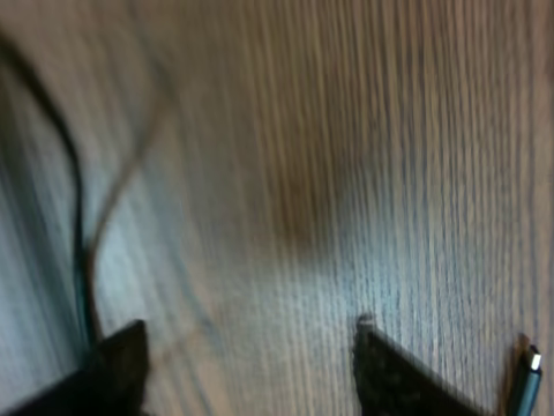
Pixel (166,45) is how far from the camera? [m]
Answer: 0.131
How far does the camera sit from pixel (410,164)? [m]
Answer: 0.140
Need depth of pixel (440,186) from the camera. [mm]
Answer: 142
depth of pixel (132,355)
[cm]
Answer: 7.8
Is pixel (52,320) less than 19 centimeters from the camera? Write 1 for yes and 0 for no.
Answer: 1
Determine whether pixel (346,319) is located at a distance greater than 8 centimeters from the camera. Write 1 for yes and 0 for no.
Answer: 1
